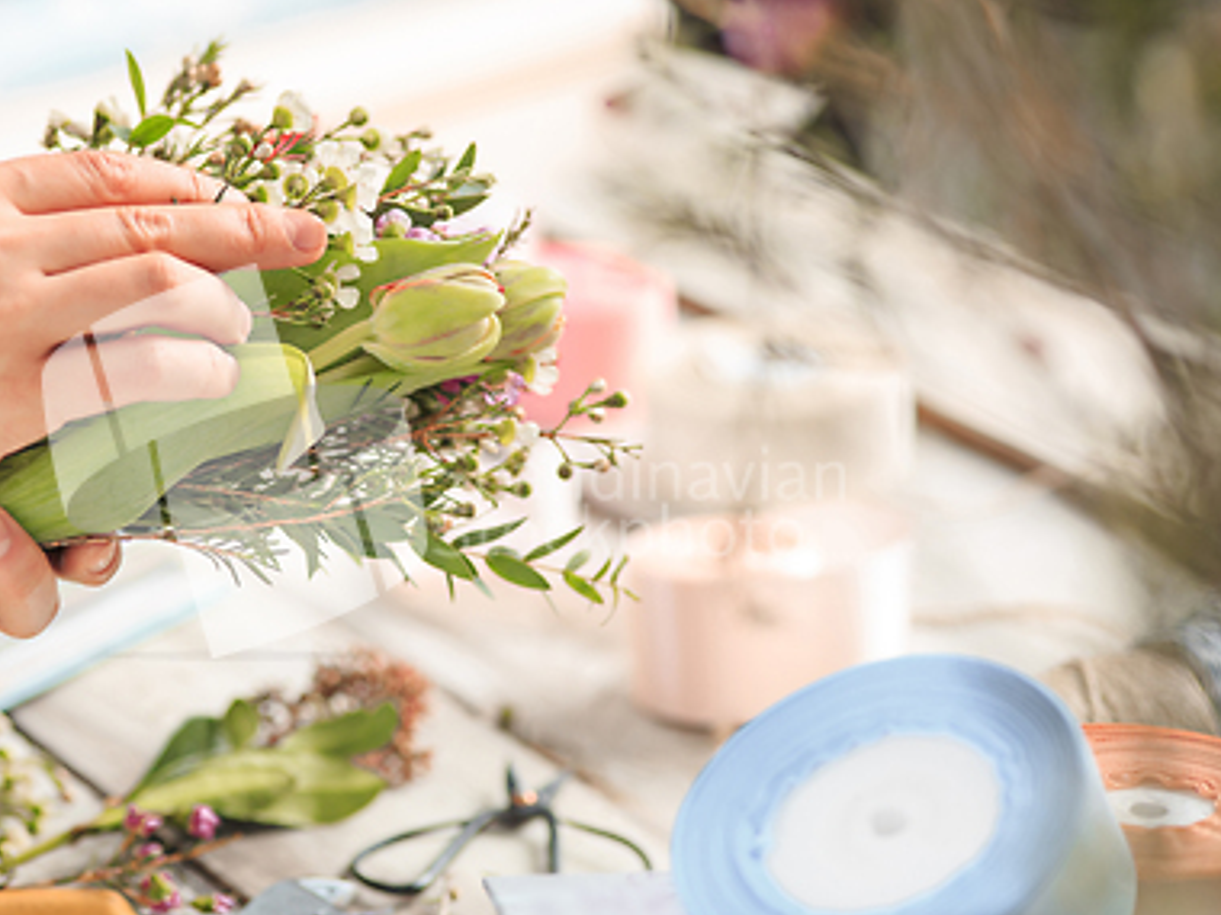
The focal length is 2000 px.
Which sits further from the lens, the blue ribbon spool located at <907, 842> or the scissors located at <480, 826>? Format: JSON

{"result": "scissors"}

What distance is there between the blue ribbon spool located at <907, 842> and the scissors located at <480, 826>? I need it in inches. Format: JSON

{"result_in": 6.8}

